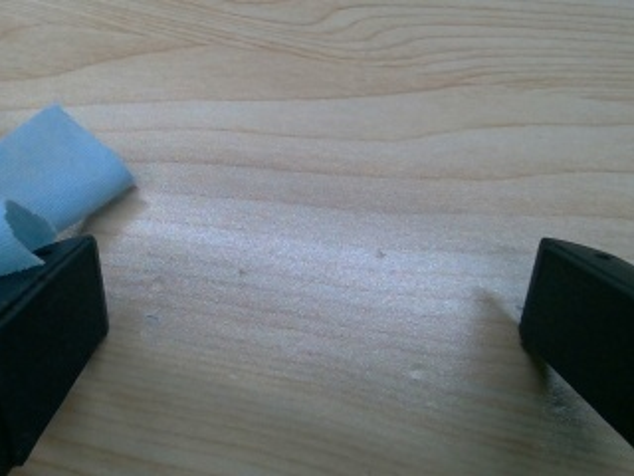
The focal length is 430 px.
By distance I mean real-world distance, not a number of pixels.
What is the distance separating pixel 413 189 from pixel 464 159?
18 mm

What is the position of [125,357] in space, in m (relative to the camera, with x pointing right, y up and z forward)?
(-0.042, -0.026, 0.091)

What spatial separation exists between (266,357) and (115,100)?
0.281 ft

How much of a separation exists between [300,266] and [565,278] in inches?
2.10

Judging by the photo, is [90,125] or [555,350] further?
[90,125]

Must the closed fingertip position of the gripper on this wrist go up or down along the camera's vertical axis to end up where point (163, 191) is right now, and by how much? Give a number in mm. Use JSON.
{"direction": "up", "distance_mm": 19}

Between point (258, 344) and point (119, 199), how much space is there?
0.052 meters

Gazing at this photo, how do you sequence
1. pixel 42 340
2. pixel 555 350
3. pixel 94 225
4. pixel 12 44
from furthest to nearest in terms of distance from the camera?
pixel 12 44 → pixel 94 225 → pixel 555 350 → pixel 42 340

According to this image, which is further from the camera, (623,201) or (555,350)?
(623,201)

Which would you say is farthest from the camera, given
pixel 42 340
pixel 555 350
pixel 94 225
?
pixel 94 225

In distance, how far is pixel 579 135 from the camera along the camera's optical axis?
5.04 inches

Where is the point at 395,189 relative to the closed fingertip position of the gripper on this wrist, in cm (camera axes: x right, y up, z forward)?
(2.2, 1.9, 0.2)

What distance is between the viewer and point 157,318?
95 millimetres

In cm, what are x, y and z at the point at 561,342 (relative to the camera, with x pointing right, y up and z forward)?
(4.4, -1.9, 8.1)

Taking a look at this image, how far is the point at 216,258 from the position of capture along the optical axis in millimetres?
102

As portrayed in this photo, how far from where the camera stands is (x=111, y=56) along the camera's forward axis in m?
0.127

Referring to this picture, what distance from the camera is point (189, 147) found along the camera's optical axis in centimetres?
11.5

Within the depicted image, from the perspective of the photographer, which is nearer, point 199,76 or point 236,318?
point 236,318

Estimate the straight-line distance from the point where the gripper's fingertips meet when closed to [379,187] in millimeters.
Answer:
27

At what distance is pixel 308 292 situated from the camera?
10.1 centimetres

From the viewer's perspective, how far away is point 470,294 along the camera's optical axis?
0.344ft

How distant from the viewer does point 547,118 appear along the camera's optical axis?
0.426ft

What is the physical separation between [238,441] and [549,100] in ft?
0.414

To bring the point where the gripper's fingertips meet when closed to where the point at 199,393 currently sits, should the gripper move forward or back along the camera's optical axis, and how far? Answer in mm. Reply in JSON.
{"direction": "back", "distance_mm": 23}

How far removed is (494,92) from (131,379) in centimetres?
12.5

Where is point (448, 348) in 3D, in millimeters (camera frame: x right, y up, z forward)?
(29, -24, 99)

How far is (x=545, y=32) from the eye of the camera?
0.477ft
